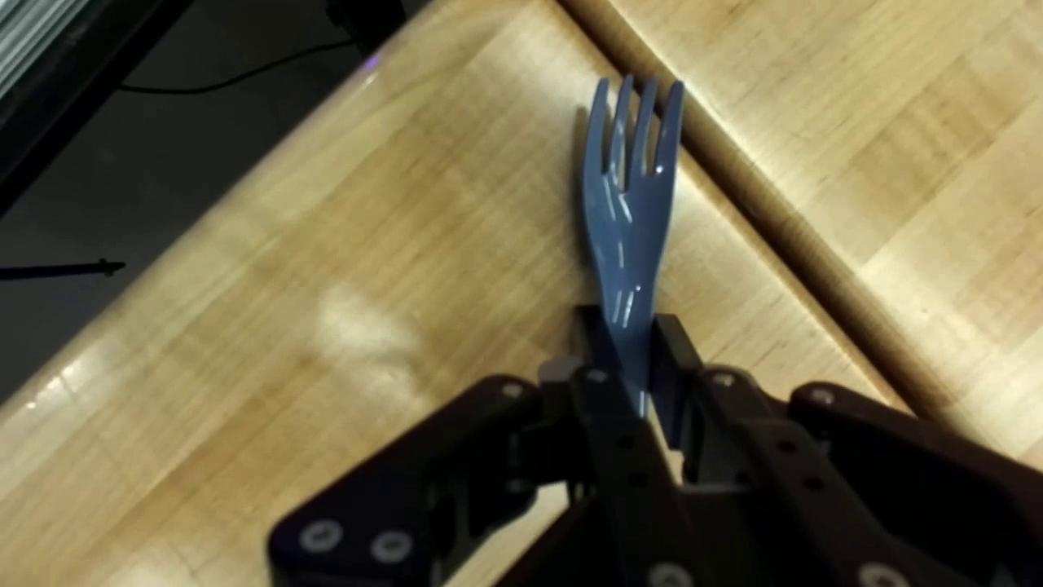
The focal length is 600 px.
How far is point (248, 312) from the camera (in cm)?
16.8
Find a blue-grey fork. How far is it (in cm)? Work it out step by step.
Position in the image: (628, 198)
Edge pixels: (589, 240), (663, 248)
Size in the image = sqrt((663 - 589)**2 + (248 - 240)**2) = 74 px
True size ~ 2.0 cm
Distance = focal length * true size / size in the image = 600 * 2.0 / 74 = 16.2 cm
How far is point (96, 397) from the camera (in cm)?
16.8
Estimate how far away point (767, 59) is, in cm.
17.1
